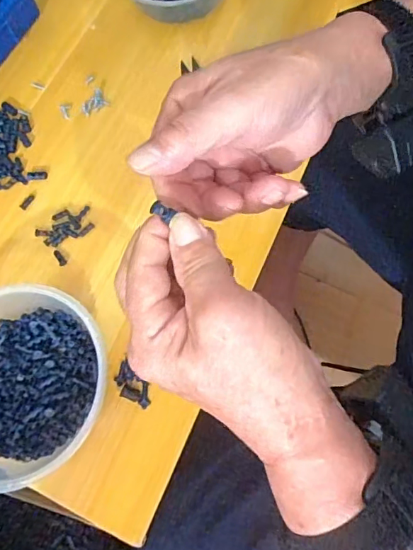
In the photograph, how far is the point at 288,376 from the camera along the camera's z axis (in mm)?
210

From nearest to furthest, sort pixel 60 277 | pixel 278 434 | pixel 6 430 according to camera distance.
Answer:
1. pixel 278 434
2. pixel 6 430
3. pixel 60 277

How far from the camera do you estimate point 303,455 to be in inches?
8.22

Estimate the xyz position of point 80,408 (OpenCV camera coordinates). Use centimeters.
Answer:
(-10.0, 10.3, 40.2)

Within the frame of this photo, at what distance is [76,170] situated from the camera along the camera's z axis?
1.515 feet

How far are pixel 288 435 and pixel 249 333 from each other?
0.153ft

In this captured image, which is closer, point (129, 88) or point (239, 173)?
point (239, 173)

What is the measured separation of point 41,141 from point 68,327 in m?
0.195

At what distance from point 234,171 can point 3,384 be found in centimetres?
27.4

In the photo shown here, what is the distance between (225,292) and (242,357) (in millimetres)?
29

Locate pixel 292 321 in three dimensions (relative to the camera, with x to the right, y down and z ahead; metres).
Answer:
(0.167, 0.083, 0.896)

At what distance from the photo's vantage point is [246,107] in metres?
0.212

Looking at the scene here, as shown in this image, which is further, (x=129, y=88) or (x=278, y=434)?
(x=129, y=88)

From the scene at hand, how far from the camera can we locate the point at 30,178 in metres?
0.461

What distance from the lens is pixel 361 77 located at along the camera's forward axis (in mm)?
238

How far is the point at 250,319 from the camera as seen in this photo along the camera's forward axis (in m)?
0.207

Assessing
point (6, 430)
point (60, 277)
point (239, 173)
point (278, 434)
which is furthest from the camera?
point (60, 277)

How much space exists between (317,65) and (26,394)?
34.1 centimetres

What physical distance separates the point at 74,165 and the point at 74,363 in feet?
0.628

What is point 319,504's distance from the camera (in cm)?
20.8

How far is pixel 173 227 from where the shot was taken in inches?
9.13

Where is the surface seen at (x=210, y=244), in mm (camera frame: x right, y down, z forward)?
(2, -16, 229)

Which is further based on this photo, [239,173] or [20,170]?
[20,170]
